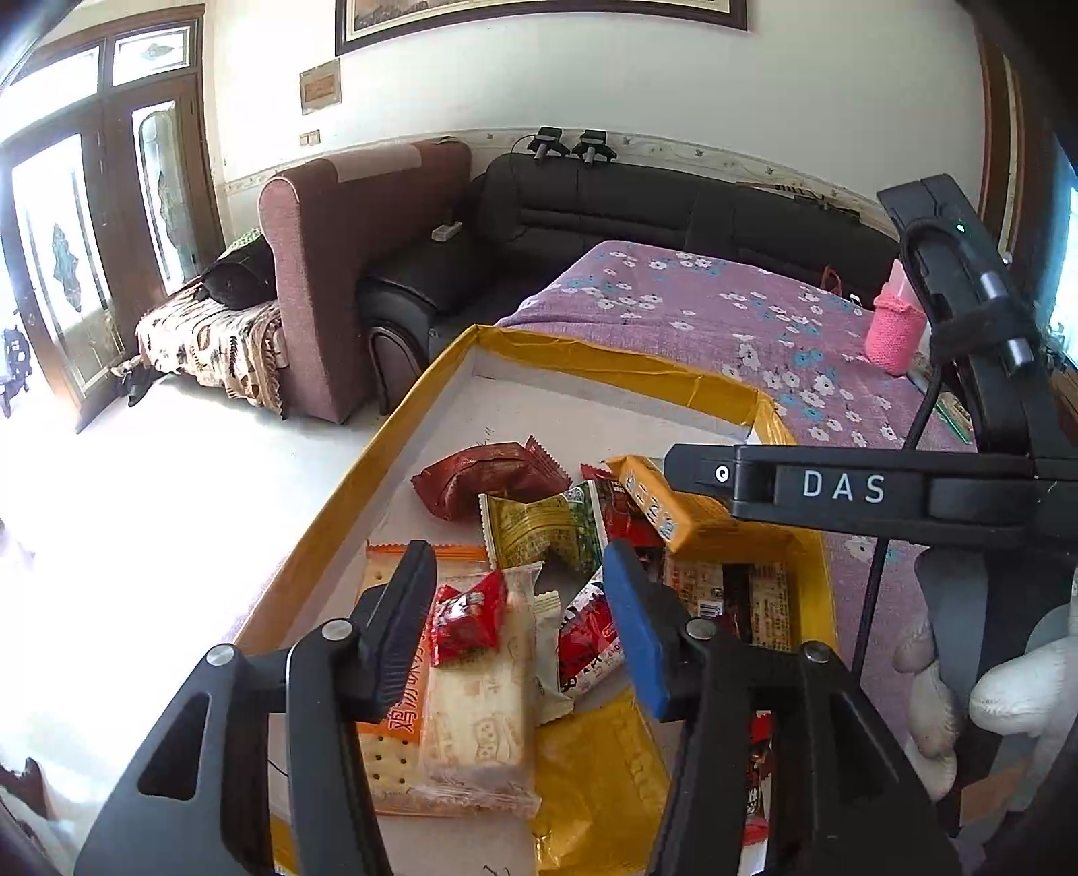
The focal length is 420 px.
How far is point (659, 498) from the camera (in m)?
0.170
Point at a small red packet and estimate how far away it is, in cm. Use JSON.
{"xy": [465, 622], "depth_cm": 12.9}
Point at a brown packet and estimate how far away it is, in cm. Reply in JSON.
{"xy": [506, 470], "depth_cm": 20.5}
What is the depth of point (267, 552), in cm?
104.9
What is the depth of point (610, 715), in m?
0.121
